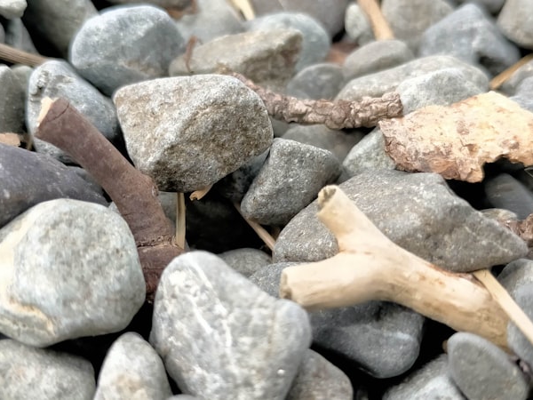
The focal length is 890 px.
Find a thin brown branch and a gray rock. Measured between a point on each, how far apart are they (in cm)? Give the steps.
Thin brown branch: at (115, 185), depth ~ 21.0 cm
Gray rock: at (415, 235), depth ~ 19.5 cm
Offset across the image ~ 6.9 cm
Depth offset = 21.0 - 19.5 = 1.5 cm
Distance = sqrt(offset across the image**2 + depth offset**2) = sqrt(6.9**2 + 1.5**2) = 7.1 cm
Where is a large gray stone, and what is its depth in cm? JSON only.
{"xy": [59, 270], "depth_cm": 17.7}
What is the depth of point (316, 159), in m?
0.228
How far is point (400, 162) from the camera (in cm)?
22.3
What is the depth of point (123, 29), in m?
0.273
